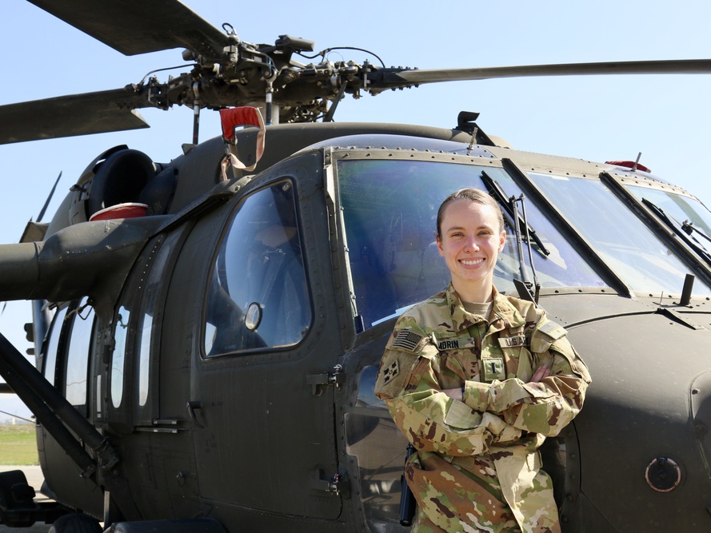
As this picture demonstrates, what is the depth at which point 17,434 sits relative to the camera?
123ft

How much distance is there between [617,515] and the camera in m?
2.51

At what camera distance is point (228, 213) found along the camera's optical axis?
4360mm

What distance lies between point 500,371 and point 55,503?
5307 millimetres

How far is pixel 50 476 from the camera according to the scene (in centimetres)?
656

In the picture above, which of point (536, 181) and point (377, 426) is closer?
point (377, 426)

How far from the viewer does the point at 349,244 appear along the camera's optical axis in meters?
3.50

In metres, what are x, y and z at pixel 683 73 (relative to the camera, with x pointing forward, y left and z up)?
(4.50, -1.68, 0.99)

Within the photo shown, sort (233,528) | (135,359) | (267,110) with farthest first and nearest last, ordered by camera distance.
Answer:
(267,110) → (135,359) → (233,528)

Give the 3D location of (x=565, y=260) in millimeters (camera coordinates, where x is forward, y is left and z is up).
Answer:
(3490, -836, 22)

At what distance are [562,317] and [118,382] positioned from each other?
2985 mm

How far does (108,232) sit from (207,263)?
4.34 ft

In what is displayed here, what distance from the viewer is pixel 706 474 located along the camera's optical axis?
7.98 ft

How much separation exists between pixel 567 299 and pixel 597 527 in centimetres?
92

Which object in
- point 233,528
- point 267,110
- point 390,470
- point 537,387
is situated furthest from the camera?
point 267,110

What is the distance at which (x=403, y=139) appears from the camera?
13.6 feet

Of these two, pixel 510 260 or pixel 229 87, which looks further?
pixel 229 87

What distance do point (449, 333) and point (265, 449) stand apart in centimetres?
139

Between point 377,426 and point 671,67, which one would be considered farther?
point 671,67

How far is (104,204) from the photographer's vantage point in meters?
6.23

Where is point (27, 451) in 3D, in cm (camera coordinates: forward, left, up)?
(2351, 888, -500)

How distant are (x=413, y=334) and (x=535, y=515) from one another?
60 centimetres

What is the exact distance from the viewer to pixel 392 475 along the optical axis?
295 cm
